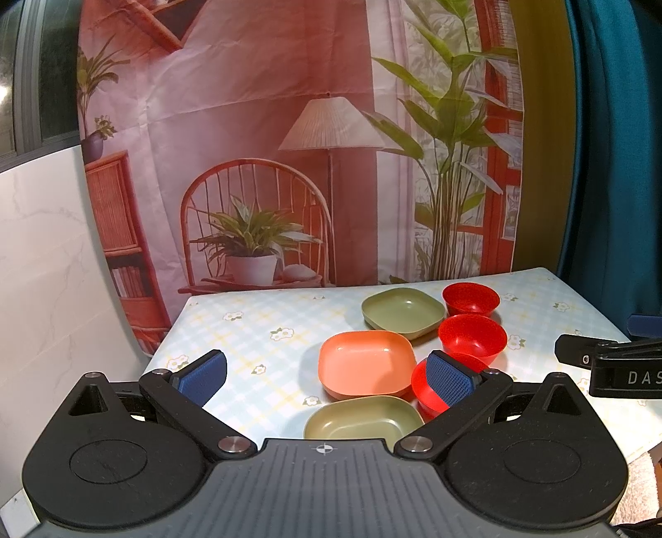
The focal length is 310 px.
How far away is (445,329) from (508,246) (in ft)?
1.427

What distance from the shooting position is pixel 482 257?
0.759 meters

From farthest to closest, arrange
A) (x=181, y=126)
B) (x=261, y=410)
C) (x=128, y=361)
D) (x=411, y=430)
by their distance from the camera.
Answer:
1. (x=128, y=361)
2. (x=181, y=126)
3. (x=261, y=410)
4. (x=411, y=430)

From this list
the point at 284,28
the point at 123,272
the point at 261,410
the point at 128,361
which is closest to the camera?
the point at 261,410

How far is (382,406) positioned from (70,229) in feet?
3.510

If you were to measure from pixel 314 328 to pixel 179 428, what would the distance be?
1.739 ft

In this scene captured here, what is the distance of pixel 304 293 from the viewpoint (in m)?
0.725

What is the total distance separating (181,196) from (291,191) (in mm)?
298

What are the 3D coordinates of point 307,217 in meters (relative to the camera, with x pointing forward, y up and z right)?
(0.750, 0.153, -0.043)

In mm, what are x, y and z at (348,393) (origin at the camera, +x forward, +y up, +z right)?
(434, -167, 35)

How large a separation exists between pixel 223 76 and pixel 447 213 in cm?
64.6

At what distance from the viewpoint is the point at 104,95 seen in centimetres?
59.0

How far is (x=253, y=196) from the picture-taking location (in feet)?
2.395

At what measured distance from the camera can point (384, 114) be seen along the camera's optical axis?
62.5 cm

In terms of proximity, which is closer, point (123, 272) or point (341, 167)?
point (341, 167)

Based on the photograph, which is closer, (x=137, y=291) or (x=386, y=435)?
(x=386, y=435)

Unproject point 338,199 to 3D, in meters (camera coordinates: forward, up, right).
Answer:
(0.727, 0.191, 0.033)

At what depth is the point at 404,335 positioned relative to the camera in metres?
0.506

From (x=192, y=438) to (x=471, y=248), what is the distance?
0.816 m

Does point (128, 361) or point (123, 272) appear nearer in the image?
point (123, 272)

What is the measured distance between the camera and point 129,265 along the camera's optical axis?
0.827 m

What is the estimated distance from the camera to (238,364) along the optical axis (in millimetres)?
508

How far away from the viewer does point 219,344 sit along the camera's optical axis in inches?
22.21
